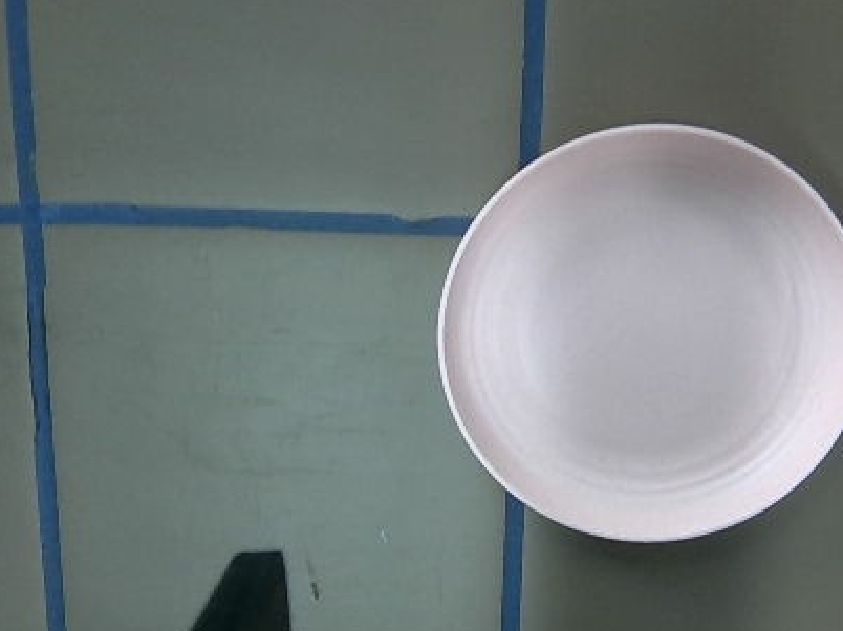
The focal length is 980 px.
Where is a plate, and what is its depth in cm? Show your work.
Position in the image: (653, 321)
Edges: (654, 124), (654, 539)
Size in pixels = 539 - 124 = 415 px
Real size ≈ 19.6 cm
Distance from the camera = focal length × real size / size in pixels = 980 × 19.6 / 415 = 46.3 cm
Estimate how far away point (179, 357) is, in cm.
48.8
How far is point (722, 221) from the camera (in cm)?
46.1
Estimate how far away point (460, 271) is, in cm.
45.0
